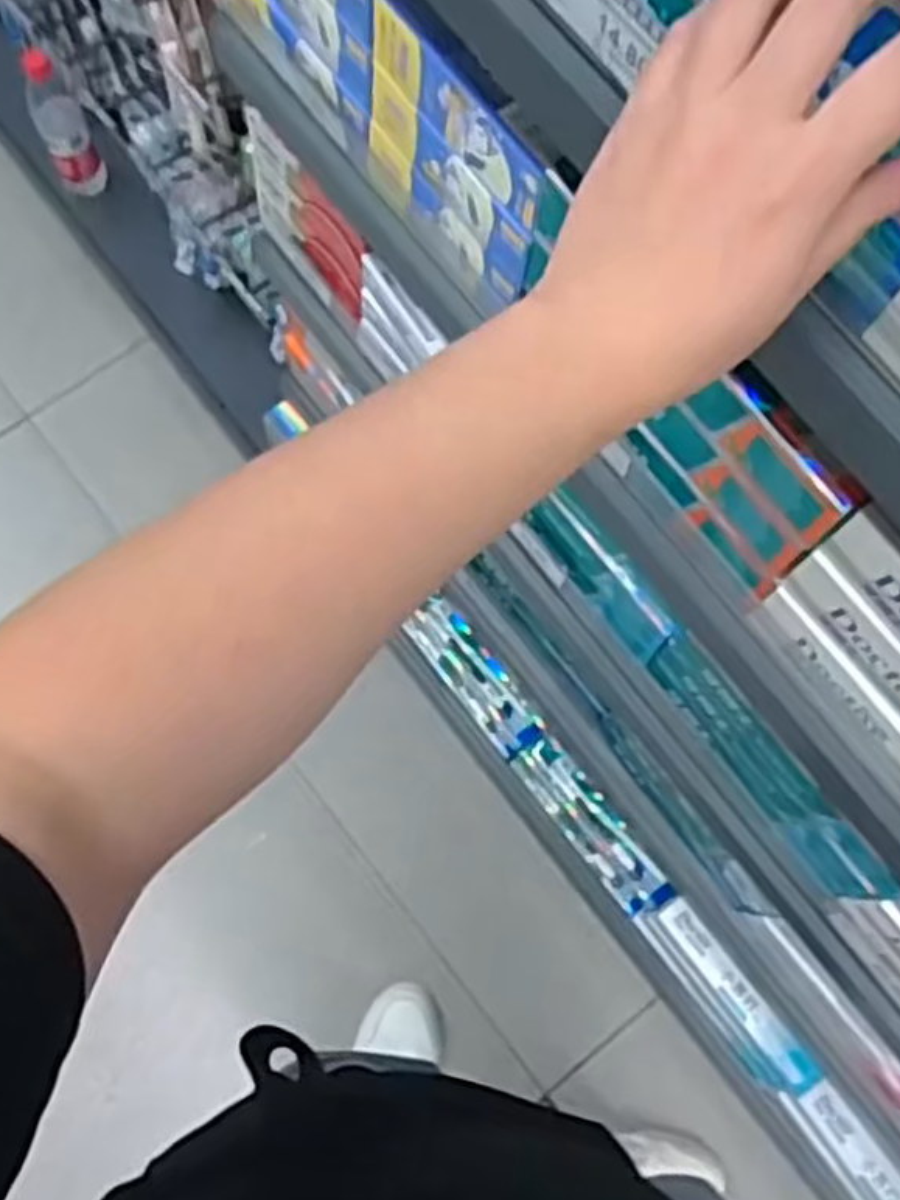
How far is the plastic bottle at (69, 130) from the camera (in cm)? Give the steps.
Endpoints: (26, 46), (95, 197)
Actual span ≈ 21.5 cm
Span in the image = √((95 − 26)² + (197 − 46)²) = 166 px
Focal length ≈ 1080 px
Depth = focal length × actual span ÷ span in the image = 1080 × 21.5 ÷ 166 = 139.9 cm
